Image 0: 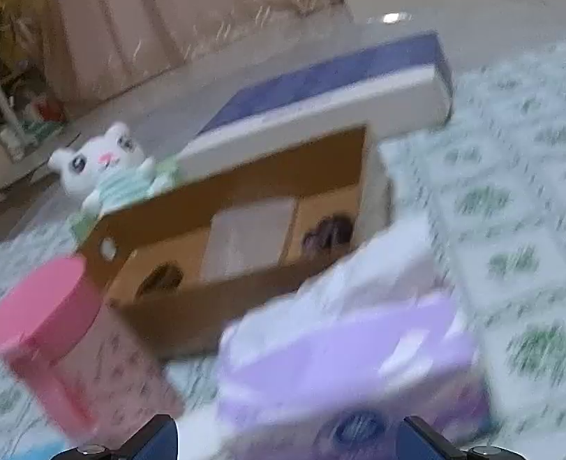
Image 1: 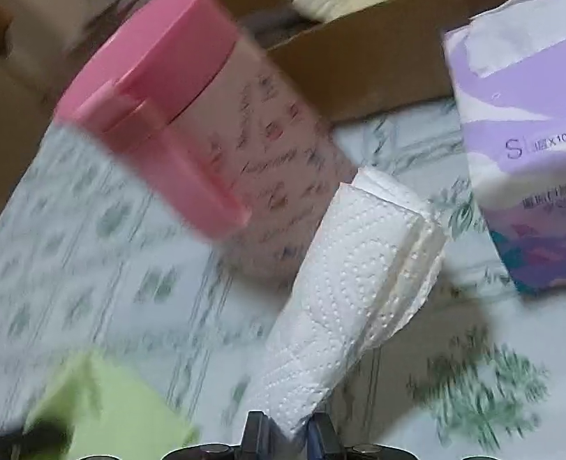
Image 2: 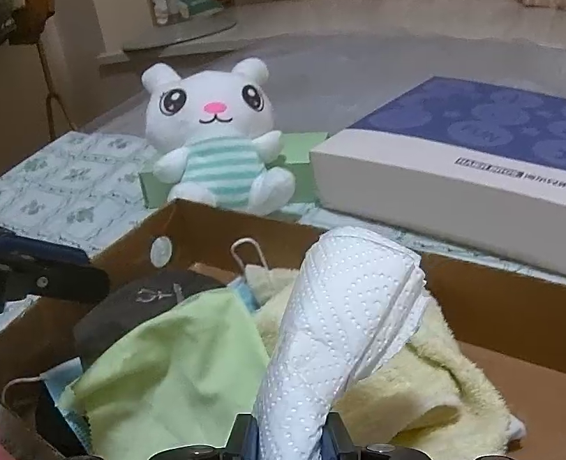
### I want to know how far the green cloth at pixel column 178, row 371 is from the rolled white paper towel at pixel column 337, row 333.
0.141 m

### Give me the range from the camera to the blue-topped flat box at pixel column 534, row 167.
0.387 m

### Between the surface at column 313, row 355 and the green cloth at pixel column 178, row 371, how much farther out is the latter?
0.116 m

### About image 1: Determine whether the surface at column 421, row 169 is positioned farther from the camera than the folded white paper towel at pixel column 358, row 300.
Yes

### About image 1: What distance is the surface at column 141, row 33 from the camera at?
0.210 m

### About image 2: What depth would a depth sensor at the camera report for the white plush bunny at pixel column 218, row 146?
0.458 m

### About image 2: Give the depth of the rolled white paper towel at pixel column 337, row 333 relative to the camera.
0.149 m

